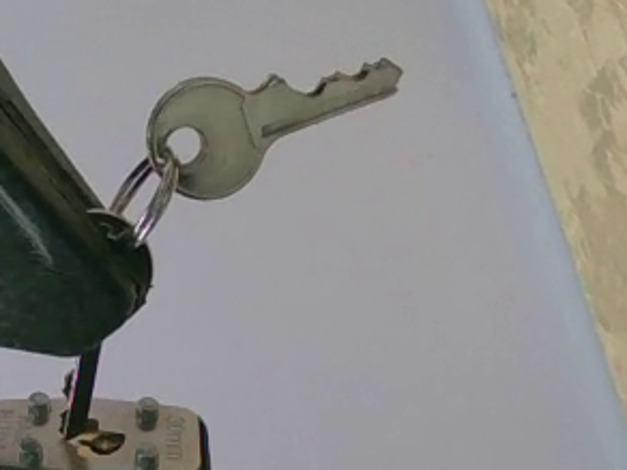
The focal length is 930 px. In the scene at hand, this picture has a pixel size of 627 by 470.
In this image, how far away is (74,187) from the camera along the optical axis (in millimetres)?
116

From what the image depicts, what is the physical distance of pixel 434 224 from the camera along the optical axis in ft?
2.574

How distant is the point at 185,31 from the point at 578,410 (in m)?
0.444

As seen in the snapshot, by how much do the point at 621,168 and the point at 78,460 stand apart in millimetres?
601

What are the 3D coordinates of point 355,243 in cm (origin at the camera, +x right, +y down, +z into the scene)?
(3.0, 0.8, 76.8)

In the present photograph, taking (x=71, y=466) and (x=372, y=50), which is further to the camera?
(x=372, y=50)

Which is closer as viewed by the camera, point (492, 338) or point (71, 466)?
point (71, 466)

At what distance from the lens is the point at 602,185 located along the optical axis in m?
0.696

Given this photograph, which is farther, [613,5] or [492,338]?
[492,338]

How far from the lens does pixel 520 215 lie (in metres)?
0.801

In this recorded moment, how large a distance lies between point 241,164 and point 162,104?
1.2cm

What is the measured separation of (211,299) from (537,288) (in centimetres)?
26.8

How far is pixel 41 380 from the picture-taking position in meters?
0.680

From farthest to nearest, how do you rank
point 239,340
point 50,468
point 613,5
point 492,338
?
point 492,338
point 239,340
point 613,5
point 50,468

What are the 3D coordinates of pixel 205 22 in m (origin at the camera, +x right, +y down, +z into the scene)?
(-0.090, -0.169, 0.760)

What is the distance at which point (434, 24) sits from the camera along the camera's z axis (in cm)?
80.3

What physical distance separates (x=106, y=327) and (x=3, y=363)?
606mm

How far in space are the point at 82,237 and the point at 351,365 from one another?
2.156 feet

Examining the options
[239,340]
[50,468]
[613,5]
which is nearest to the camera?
[50,468]

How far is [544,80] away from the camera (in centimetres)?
72.4

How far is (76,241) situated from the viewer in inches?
4.29

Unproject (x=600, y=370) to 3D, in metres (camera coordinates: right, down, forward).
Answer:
(0.223, 0.110, 0.779)

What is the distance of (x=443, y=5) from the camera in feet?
2.645
